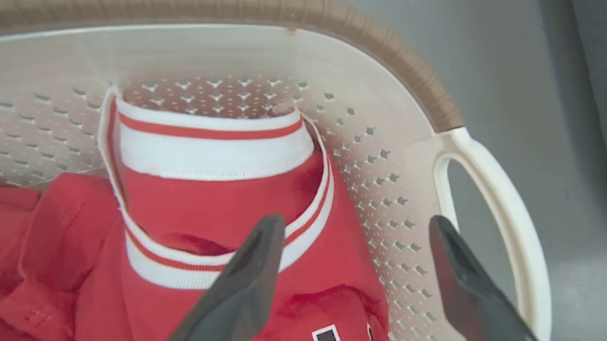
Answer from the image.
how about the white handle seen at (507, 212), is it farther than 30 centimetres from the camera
nope
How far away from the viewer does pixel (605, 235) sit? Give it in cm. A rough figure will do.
34 centimetres
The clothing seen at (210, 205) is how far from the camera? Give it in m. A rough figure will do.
0.16 metres
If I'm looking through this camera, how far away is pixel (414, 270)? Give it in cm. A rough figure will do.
19 centimetres
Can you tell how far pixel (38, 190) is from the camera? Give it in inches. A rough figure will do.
9 inches
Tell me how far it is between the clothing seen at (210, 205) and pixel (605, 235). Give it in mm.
415 millimetres
